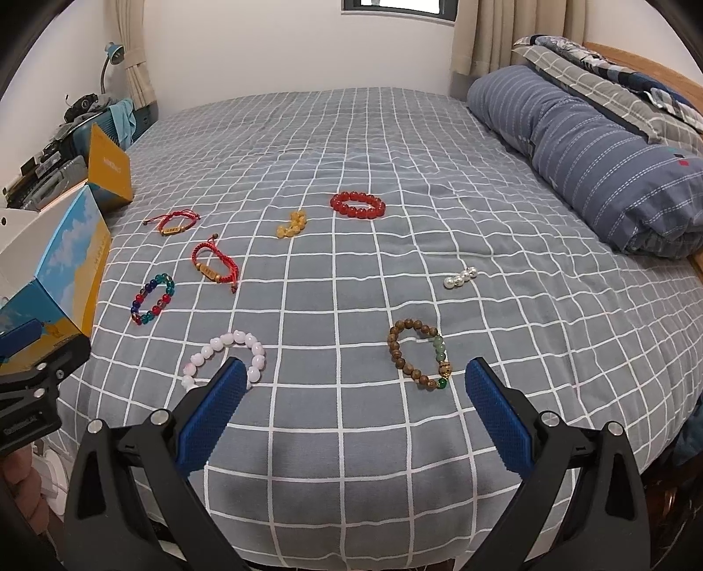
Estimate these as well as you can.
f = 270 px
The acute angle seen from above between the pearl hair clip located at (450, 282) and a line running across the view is 28 deg.
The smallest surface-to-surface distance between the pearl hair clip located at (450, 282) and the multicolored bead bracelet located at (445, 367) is 5.7 cm.
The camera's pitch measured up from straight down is 43 deg.
